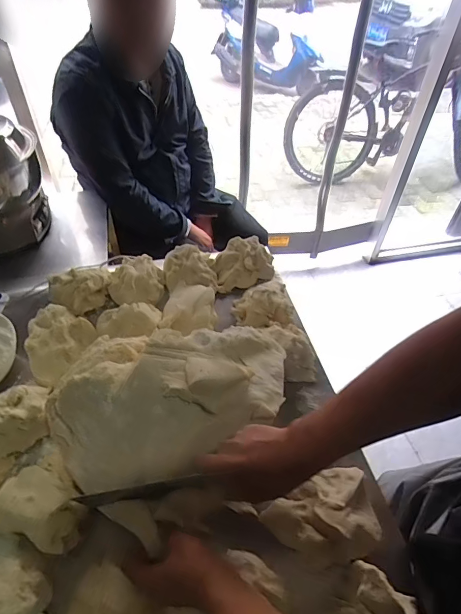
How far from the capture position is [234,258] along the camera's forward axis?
0.885 metres

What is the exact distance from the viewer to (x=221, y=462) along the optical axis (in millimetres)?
430

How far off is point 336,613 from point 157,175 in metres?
1.108

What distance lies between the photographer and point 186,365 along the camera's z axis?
0.522 metres

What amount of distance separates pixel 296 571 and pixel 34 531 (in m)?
0.398

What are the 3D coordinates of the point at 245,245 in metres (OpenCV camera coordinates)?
(0.034, -0.137, 0.867)

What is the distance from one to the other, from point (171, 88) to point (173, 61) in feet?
0.256

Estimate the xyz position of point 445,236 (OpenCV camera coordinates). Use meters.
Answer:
(1.431, -0.471, 2.568)

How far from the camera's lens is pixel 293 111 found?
5.588ft

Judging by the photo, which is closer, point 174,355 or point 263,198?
point 174,355

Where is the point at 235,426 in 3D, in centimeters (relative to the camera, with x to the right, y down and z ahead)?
(0.6, 15.6, 50.2)

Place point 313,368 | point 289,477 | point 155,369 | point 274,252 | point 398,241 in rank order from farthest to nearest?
1. point 398,241
2. point 274,252
3. point 313,368
4. point 155,369
5. point 289,477

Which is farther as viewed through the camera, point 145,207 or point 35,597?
point 145,207

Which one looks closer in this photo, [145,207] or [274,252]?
[145,207]

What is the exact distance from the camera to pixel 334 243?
2085mm

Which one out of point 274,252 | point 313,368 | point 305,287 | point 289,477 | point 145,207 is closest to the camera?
point 289,477

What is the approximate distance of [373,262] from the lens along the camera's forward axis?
7.317 ft

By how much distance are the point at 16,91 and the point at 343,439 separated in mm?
1372

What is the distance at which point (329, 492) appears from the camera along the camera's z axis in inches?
21.25

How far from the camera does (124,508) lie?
1.607ft

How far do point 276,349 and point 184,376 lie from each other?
0.178 metres

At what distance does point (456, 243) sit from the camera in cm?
227.9

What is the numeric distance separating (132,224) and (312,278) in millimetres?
1346
